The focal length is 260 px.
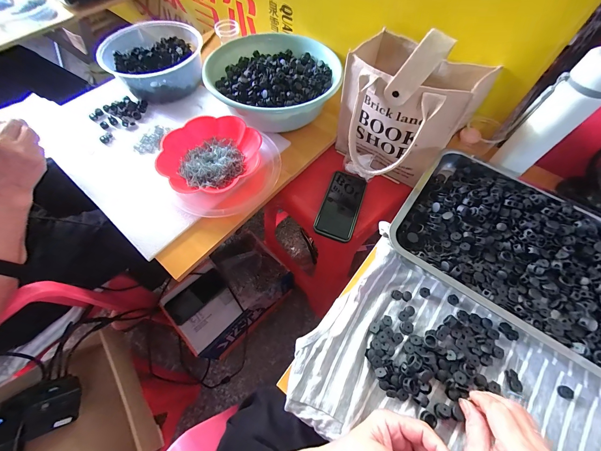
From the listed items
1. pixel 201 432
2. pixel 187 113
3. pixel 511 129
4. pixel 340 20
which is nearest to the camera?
pixel 201 432

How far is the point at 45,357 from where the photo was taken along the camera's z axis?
0.539 m

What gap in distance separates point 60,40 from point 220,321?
1295 mm

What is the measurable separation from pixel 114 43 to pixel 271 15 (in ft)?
1.282

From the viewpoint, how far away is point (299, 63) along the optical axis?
0.616 metres

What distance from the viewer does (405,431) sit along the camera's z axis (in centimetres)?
27.5

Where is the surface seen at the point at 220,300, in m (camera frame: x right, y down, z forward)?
(-0.225, 0.212, 0.736)

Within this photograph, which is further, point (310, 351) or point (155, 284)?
point (155, 284)

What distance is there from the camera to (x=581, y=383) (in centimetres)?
33.1

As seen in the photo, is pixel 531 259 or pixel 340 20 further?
pixel 340 20

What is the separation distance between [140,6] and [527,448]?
5.417ft

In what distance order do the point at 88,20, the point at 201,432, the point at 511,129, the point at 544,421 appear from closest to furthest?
1. the point at 544,421
2. the point at 201,432
3. the point at 511,129
4. the point at 88,20

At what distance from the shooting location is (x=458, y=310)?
14.81 inches

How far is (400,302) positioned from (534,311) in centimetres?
18.4

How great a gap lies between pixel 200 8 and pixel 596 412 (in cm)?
129.8

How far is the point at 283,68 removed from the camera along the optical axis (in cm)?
58.4

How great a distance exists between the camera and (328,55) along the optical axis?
0.614m

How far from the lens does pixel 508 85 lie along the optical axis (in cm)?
45.5

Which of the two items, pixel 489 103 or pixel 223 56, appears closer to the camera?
pixel 489 103

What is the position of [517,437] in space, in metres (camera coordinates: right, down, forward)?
(0.203, 0.197, 0.243)

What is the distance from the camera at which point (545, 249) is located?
40.4 cm

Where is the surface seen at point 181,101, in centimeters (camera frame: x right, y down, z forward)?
(-30.1, -31.6, 66.2)

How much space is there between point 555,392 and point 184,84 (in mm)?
873
